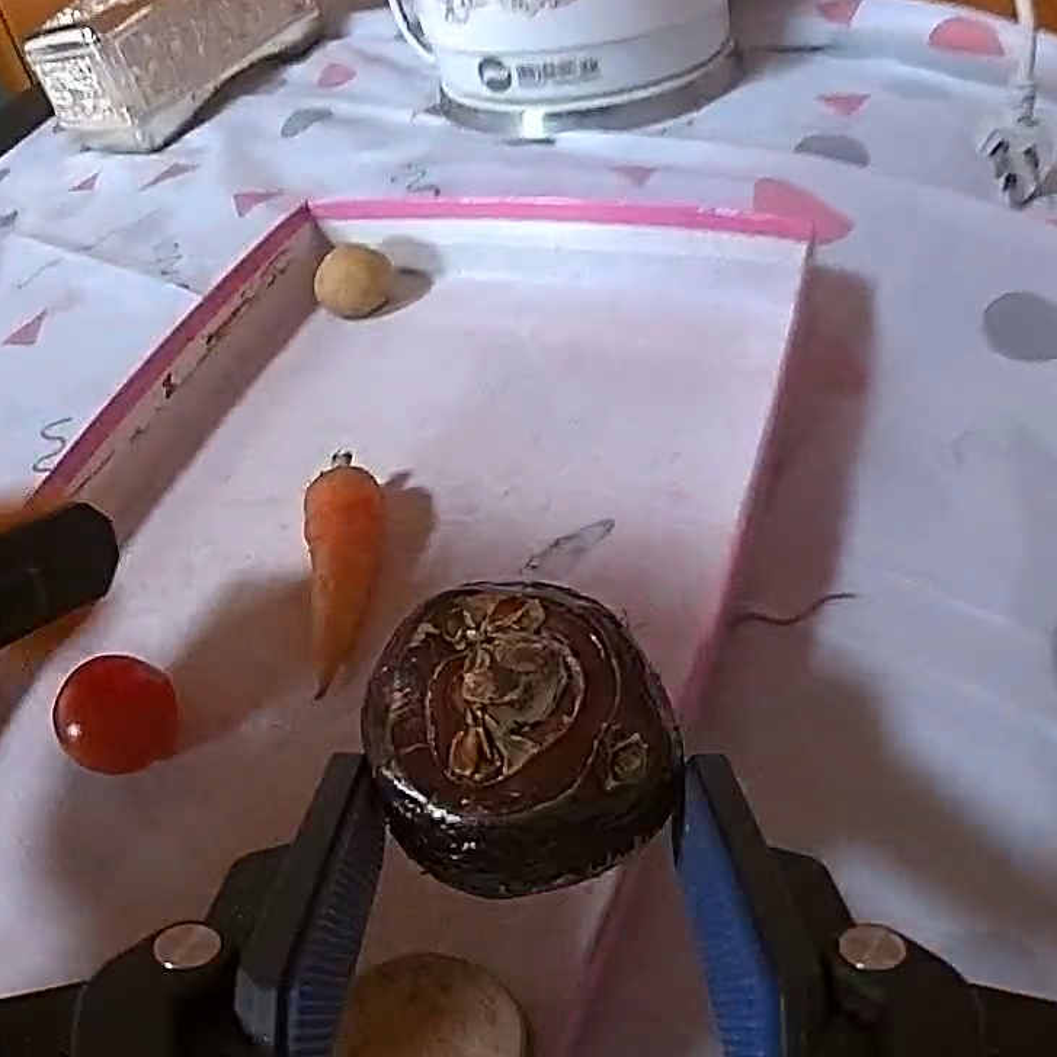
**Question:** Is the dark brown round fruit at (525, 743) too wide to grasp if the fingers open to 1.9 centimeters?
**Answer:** Yes.

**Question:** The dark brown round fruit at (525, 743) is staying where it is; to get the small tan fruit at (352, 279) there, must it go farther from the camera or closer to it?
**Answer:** Closer.

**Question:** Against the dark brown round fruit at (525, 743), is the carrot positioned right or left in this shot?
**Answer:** Left.

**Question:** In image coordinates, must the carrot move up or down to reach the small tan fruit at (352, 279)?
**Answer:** Up.

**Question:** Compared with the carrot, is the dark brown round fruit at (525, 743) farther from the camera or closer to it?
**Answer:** Closer.

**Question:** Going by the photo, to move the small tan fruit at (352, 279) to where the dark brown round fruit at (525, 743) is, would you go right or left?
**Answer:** Right.

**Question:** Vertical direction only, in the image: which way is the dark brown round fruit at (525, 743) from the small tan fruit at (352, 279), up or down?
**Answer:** Down.

